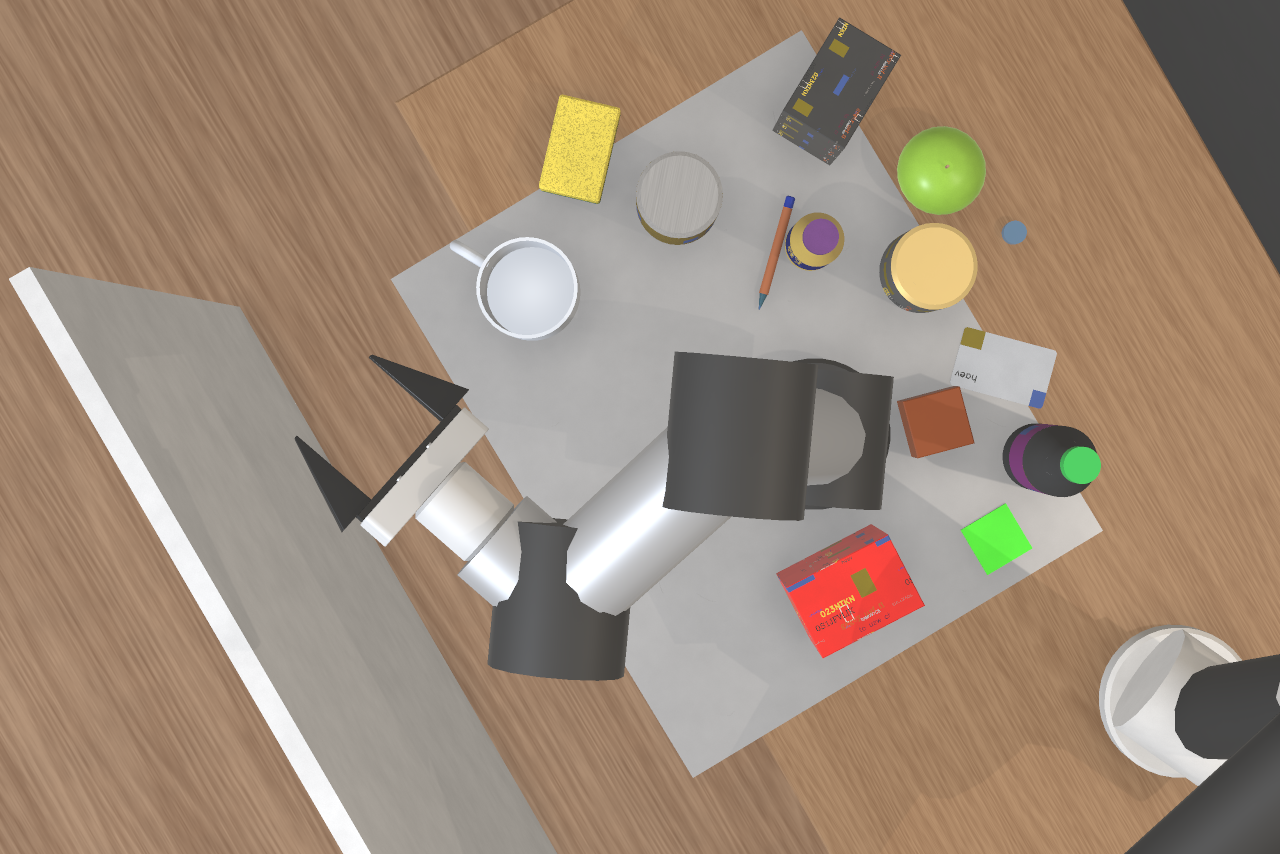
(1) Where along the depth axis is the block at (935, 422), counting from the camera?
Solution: It's about 2.15 metres away.
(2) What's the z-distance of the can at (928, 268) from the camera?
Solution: About 2.09 metres from the camera.
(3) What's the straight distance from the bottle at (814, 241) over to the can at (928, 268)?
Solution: Straight line: 0.10 metres.
